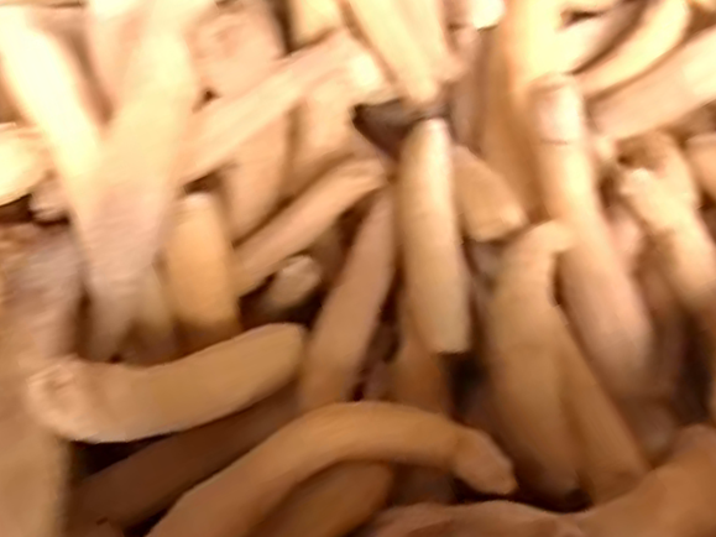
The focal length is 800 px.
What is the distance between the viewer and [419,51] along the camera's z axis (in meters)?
0.963

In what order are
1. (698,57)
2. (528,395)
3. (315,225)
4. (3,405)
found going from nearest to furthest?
(3,405) → (528,395) → (315,225) → (698,57)

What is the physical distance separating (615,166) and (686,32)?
8.90 inches

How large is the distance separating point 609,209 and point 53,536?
0.703 metres

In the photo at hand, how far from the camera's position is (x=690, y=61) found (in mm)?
1041

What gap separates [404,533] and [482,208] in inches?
14.91

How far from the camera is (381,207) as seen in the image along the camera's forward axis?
93.6 centimetres

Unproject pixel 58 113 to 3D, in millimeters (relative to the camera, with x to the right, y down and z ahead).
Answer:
(-288, -150, 757)

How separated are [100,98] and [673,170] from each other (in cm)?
70.0

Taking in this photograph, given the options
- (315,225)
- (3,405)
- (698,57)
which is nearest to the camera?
(3,405)

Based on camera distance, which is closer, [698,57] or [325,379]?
[325,379]

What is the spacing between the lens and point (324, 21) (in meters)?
0.983

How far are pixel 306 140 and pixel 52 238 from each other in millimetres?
340

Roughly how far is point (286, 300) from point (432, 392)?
213mm

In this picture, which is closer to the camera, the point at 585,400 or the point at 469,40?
the point at 585,400

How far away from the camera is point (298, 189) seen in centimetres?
99.5

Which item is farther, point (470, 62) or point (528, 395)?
point (470, 62)

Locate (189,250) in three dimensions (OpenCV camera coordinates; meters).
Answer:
(-0.180, -0.019, 0.850)

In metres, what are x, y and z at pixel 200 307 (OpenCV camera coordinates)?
(-0.174, 0.043, 0.881)

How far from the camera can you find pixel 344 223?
1.040 metres

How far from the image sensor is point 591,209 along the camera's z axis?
900 mm

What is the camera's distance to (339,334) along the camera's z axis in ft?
2.857

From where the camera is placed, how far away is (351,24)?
38.30 inches
